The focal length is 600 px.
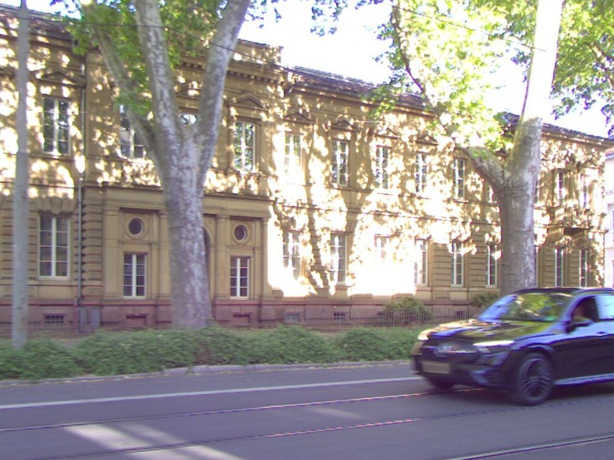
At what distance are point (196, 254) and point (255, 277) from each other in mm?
12397

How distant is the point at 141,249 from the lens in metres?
22.4

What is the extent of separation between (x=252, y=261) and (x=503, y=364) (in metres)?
16.6

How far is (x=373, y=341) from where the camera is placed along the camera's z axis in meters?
14.1

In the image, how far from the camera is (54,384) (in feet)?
27.5

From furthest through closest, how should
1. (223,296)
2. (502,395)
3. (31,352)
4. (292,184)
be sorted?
1. (292,184)
2. (223,296)
3. (31,352)
4. (502,395)

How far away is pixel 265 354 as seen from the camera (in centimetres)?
1215

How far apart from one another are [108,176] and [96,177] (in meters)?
0.49

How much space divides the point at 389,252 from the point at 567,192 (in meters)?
13.0

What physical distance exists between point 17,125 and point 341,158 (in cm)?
1970

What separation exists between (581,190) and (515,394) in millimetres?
32358

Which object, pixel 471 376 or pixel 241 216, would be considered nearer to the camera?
pixel 471 376

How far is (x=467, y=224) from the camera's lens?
32.4 m

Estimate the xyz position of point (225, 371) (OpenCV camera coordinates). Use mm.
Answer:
(-1418, 2371, 10208)

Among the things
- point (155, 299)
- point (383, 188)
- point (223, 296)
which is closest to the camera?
point (155, 299)

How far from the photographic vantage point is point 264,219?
24846 mm

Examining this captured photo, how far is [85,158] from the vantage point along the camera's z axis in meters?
21.3

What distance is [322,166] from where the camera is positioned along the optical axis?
91.1 ft

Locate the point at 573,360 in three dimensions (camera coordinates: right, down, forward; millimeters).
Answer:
(3904, 1864, 9164)

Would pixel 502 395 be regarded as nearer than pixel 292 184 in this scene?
Yes

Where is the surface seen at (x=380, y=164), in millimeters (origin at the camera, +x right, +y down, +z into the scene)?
(4103, -3517, 35339)

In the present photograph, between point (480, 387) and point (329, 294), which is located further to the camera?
point (329, 294)

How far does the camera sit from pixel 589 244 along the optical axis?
122 feet
